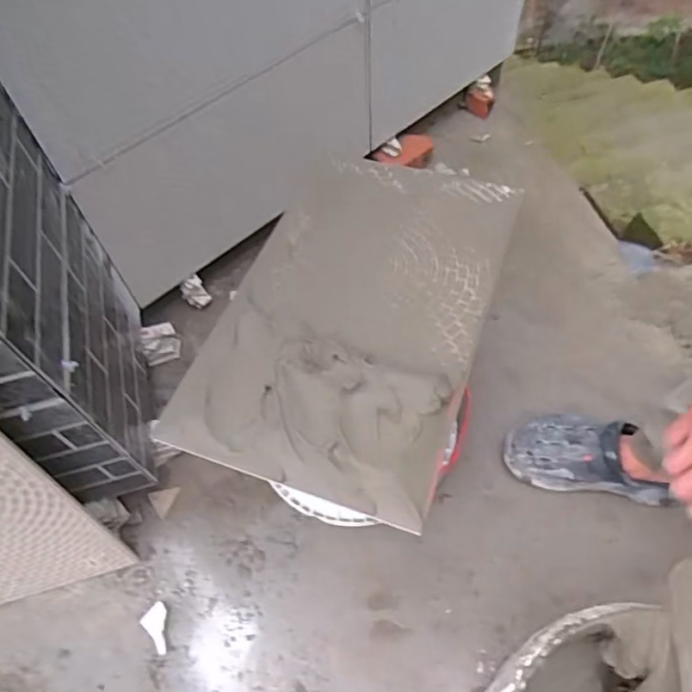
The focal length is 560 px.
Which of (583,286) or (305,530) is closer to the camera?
(305,530)

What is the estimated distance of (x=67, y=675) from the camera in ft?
2.58

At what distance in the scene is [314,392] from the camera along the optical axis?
0.59 m

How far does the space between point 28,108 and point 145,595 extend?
2.268 ft

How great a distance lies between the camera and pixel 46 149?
74.5 centimetres

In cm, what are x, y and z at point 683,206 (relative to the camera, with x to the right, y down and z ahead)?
(123.5, -50.8, 205.6)

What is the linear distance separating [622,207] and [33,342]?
2.28 m

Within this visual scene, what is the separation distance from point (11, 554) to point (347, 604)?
18.12 inches

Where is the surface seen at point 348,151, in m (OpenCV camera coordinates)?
(0.004, -0.395, 1.144)

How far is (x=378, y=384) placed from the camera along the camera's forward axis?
22.94 inches

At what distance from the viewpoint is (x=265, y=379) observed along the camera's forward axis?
0.61m

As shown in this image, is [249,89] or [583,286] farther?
[583,286]

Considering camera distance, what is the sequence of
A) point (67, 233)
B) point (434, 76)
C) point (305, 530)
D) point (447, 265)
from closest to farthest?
point (447, 265)
point (67, 233)
point (305, 530)
point (434, 76)

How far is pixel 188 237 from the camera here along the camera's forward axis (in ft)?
3.33

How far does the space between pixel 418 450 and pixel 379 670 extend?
406 millimetres

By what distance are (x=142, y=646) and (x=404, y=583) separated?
0.38 m

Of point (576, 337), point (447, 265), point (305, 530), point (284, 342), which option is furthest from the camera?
point (576, 337)

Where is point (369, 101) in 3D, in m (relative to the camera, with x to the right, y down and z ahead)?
(0.048, -0.491, 1.132)

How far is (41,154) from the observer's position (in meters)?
0.74

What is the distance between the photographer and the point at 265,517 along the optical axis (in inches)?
35.29

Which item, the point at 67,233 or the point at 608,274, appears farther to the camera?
the point at 608,274

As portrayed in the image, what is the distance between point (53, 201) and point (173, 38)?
283mm

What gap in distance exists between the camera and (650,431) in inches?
30.02
